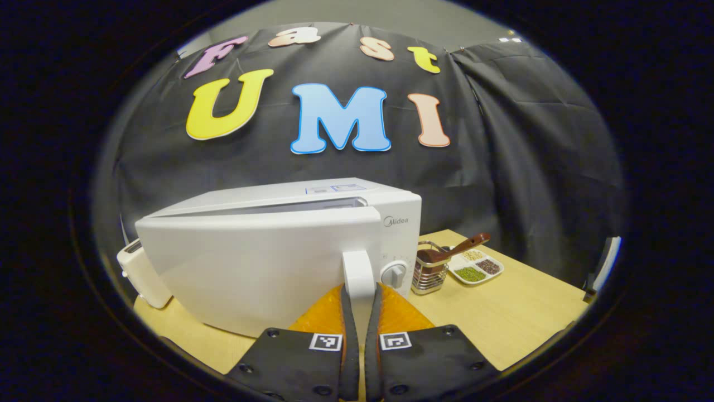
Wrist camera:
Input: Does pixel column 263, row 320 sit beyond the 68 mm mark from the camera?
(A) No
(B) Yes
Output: B
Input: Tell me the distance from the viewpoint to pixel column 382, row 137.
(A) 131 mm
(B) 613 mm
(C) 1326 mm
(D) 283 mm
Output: B
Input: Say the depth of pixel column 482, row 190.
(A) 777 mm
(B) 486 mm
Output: A
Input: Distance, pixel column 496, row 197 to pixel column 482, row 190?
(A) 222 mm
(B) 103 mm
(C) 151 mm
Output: C
